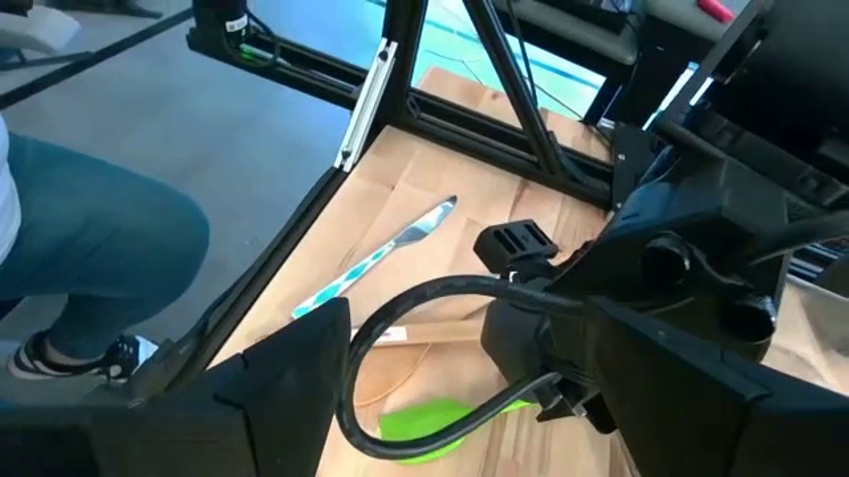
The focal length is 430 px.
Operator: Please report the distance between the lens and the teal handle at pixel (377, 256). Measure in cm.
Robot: 41.4
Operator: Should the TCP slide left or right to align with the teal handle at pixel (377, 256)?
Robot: left
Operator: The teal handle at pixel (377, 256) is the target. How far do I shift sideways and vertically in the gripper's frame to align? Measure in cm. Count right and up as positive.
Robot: [-6.5, -10.6]
